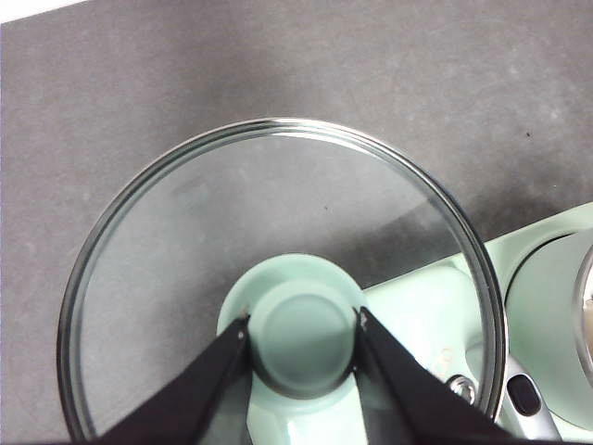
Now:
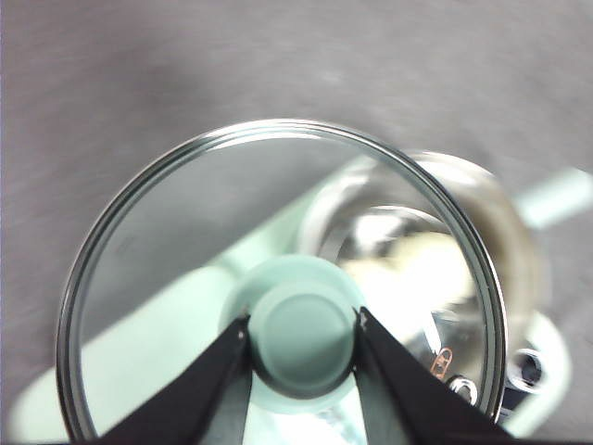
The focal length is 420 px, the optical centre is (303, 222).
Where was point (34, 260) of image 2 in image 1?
[259, 215]
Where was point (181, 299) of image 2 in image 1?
[419, 289]
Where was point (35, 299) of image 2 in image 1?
[253, 249]
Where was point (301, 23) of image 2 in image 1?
[539, 57]
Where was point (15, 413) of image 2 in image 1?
hidden
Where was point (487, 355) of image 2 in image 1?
moved
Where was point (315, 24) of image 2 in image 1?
[552, 61]
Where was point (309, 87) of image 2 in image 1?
[536, 119]
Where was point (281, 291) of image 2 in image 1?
moved
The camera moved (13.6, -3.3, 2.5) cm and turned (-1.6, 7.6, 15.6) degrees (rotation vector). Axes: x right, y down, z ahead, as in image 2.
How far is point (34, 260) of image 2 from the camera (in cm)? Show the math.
Match in image 1: (259, 215)
Lens distortion: small
With the camera's turn undone = (259, 215) rotated by (1.6, -7.6, -15.6) degrees = (200, 223)
Shift in x = 200 - 34 = 166 px
Pixels from centre = 200 - 303 = -103 px
Depth = (focal length * move right - pixels from centre * move ahead) / shift = (420 * 13.6 - (-103) * 2.5) / 166 = (5712 - (-257.5)) / 166 = 5969.5 / 166 = 36.0 cm
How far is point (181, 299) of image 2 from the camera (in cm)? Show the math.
Match in image 1: (419, 289)
Lens distortion: small
With the camera's turn undone = (419, 289) rotated by (1.6, -7.6, -15.6) degrees = (373, 250)
Shift in x = 373 - 181 = 192 px
Pixels from centre = 373 - 303 = 70 px
Depth = (focal length * move right - pixels from centre * move ahead) / shift = (420 * 13.6 - 70 * 2.5) / 192 = (5712 - 175) / 192 = 5537 / 192 = 28.8 cm
